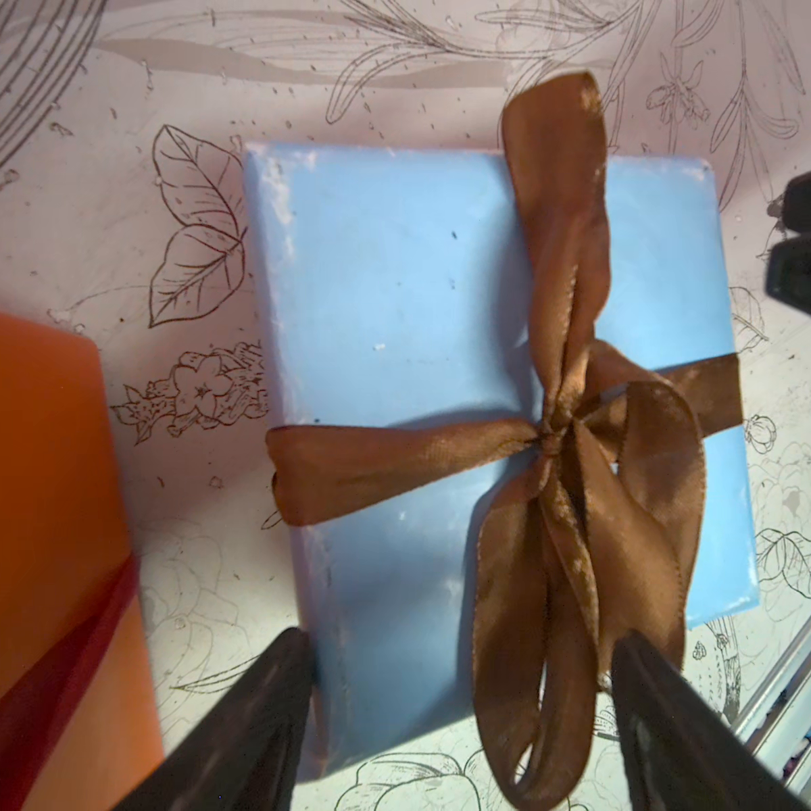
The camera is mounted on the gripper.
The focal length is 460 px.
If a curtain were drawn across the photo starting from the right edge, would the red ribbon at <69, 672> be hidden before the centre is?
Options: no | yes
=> no
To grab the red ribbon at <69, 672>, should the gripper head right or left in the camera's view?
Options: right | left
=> left
